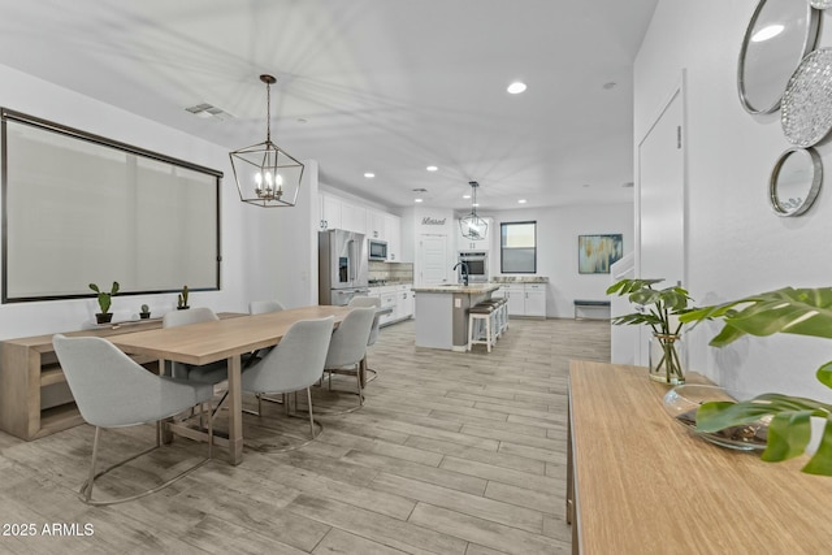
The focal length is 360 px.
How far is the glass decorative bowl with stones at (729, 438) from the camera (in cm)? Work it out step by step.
Edge pixels: (670, 388), (765, 448)
Actual span ≈ 31.6 cm
Span in the image = sqrt((765 - 670)^2 + (448 - 388)^2) = 112 px
Depth = focal length * actual span / span in the image = 360 * 31.6 / 112 = 101.6 cm
